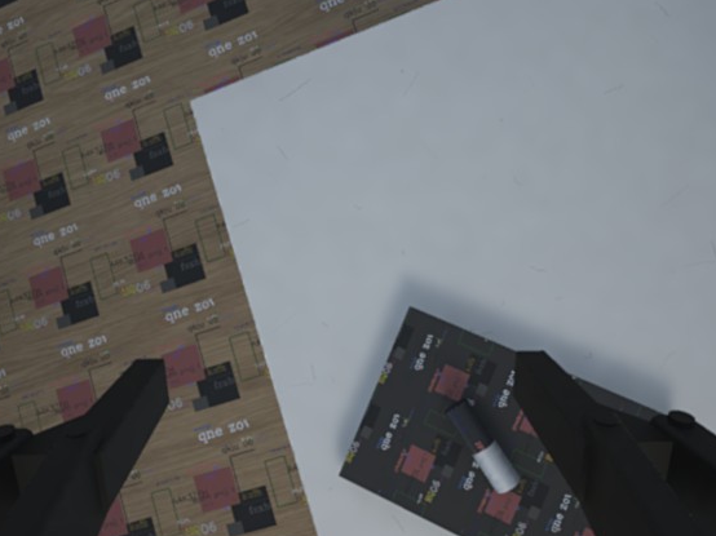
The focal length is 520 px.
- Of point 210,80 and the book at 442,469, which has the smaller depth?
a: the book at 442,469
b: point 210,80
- a: the book at 442,469
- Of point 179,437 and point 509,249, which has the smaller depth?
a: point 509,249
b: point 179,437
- a: point 509,249
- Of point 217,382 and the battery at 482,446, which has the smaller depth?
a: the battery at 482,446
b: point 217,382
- a: the battery at 482,446
